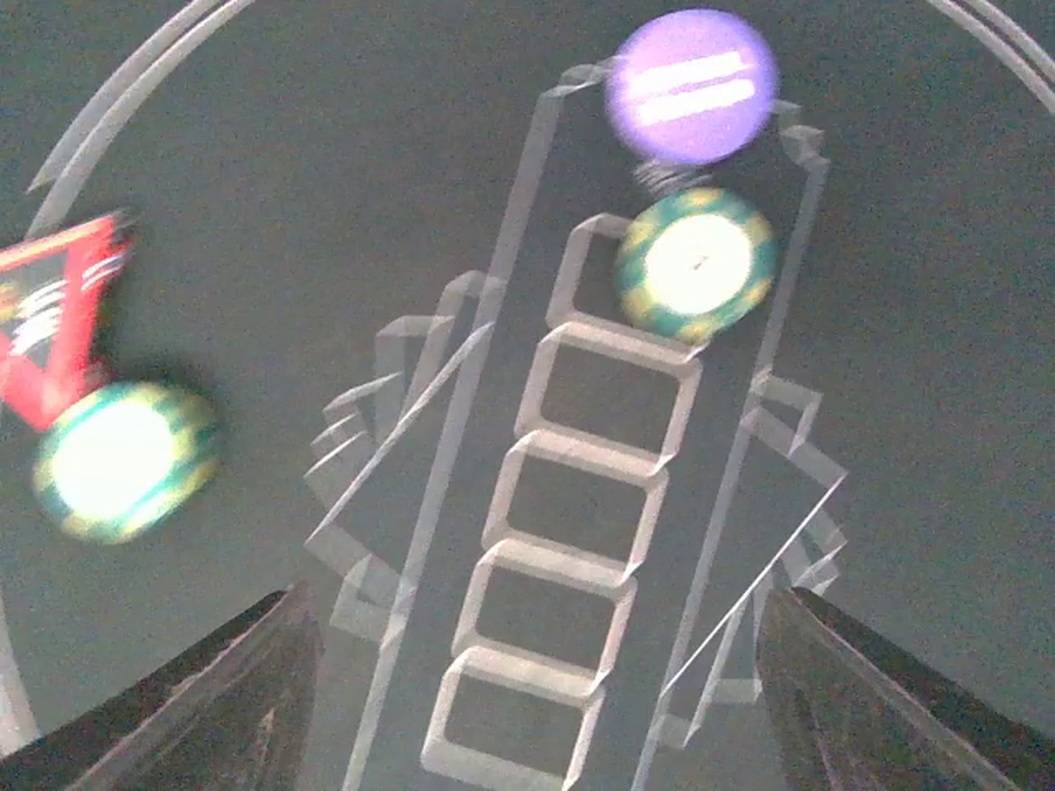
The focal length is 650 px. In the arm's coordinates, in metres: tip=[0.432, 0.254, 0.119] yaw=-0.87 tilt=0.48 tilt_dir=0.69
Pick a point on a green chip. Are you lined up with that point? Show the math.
Green chip: pixel (696, 264)
Spot straight below the gripper: (535, 514)
Gap right in the picture: about 0.046 m
Gap up in the picture: about 0.073 m
Picture right, in the arm's axes = (cos(yaw), sin(yaw)) = (cos(-0.87), sin(-0.87)) = (0.645, -0.764)
Picture up, in the arm's axes = (-sin(yaw), cos(yaw)) = (0.764, 0.645)
Move = gap right * picture right + gap up * picture up = 0.046 * (0.645, -0.764) + 0.073 * (0.764, 0.645) = (0.085, 0.012) m
Goal = tip + move = (0.432, 0.254) + (0.085, 0.012) = (0.517, 0.266) m
Distance to move = sqrt(0.085^2 + 0.012^2) = 0.086 m
Lined up (within 0.02 m)? 0.086 >= 0.02, so no
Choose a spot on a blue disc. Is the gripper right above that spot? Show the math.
Blue disc: pixel (693, 86)
Spot straight below the gripper: (535, 514)
Gap right in the picture: about 0.049 m
Gap up in the picture: about 0.130 m
Picture right, in the arm's axes = (cos(yaw), sin(yaw)) = (cos(-0.87), sin(-0.87)) = (0.645, -0.764)
Picture up, in the arm's axes = (-sin(yaw), cos(yaw)) = (0.764, 0.645)
Move = gap right * picture right + gap up * picture up = 0.049 * (0.645, -0.764) + 0.130 * (0.764, 0.645) = (0.131, 0.046) m
Goal = tip + move = (0.432, 0.254) + (0.131, 0.046) = (0.563, 0.300) m
Distance to move = sqrt(0.131^2 + 0.046^2) = 0.139 m
Lined up (within 0.02 m)? 0.139 >= 0.02, so no
